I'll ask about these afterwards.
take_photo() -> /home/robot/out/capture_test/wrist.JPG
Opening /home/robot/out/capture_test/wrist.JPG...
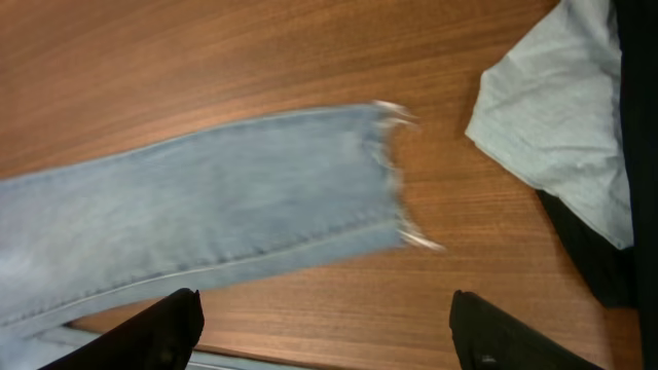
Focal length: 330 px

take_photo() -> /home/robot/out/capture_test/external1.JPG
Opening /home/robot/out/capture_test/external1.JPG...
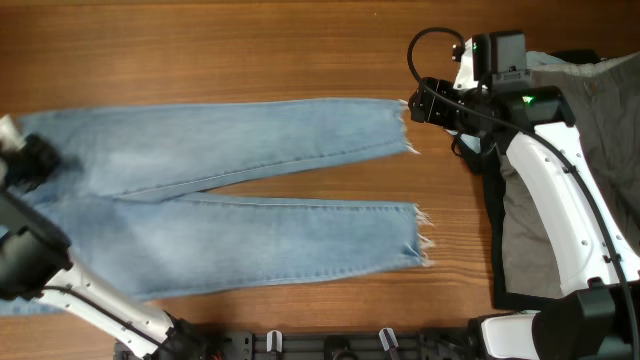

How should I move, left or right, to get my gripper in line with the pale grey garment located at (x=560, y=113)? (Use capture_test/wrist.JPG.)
right
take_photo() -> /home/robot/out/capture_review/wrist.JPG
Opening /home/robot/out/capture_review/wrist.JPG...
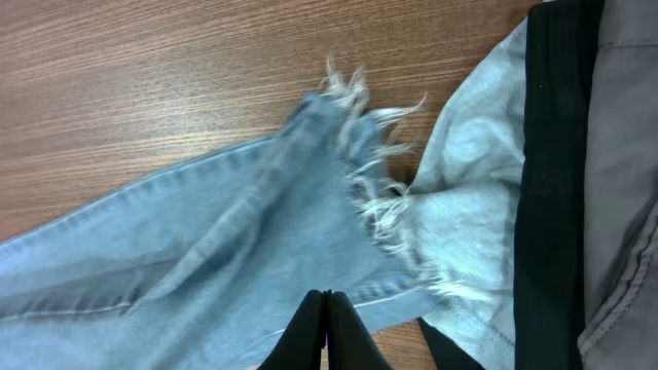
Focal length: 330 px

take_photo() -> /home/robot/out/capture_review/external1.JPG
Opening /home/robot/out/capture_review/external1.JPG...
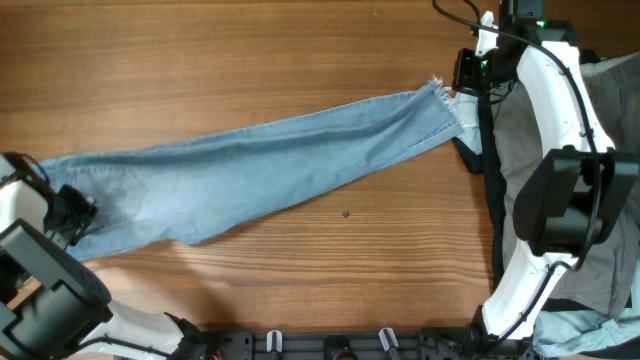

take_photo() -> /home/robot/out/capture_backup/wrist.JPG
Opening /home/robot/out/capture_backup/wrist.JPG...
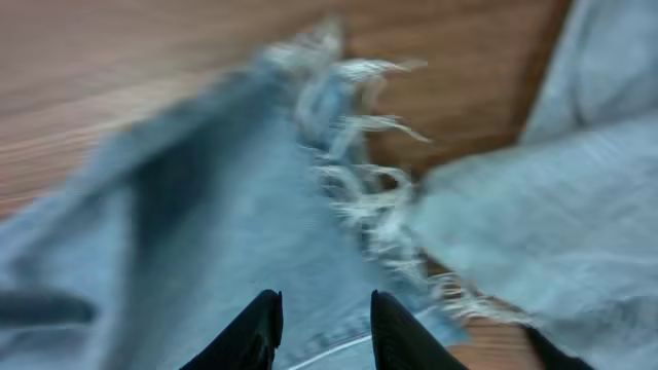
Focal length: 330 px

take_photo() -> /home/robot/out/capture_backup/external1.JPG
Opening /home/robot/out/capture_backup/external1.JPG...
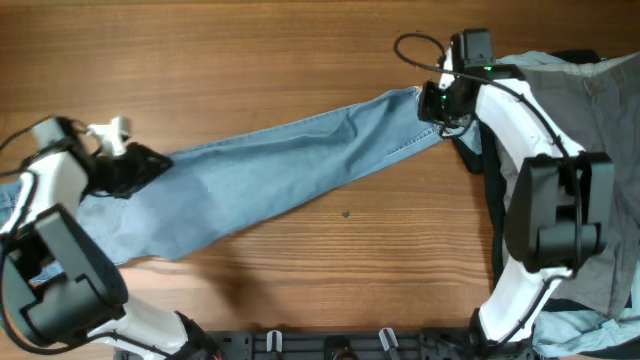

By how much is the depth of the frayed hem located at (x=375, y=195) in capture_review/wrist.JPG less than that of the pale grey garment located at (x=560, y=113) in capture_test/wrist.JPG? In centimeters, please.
3
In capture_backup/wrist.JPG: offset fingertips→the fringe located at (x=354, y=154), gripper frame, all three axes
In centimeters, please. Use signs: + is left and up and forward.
-1, +3, +5
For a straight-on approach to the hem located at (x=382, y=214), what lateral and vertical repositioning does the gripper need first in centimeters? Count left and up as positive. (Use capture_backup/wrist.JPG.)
-2, +1
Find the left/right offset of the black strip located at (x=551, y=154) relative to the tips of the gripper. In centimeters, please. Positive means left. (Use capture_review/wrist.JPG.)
-10
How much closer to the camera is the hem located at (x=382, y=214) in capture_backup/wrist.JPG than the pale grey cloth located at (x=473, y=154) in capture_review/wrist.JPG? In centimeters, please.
4
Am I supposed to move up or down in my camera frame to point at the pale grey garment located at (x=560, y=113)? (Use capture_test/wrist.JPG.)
up
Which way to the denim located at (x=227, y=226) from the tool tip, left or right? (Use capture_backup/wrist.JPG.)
left
